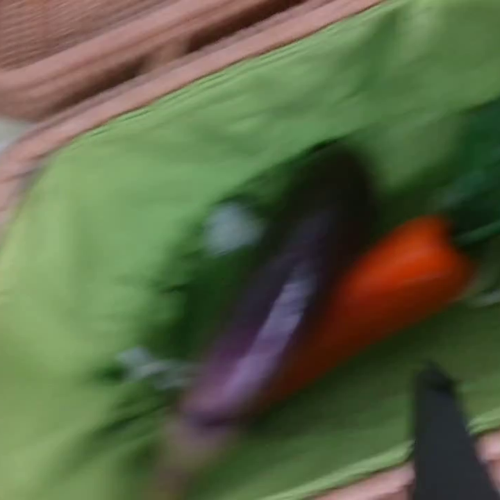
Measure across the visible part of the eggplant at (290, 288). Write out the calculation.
True size ~ 13.8 cm
Edges: (203, 464), (357, 155)
Size in the image = sqrt((357 - 203)**2 + (464 - 155)**2) = 345 px
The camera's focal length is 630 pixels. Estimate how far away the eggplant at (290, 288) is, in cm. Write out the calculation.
Depth = focal length * true size / size in the image = 630 * 13.8 / 345 = 25.2 cm
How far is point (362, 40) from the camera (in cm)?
22.2
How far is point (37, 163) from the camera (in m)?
0.22
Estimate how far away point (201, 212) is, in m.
0.28
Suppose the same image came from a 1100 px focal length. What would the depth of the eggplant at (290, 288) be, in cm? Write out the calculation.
Depth = focal length * true size / size in the image = 1100 * 13.8 / 345 = 44.0 cm
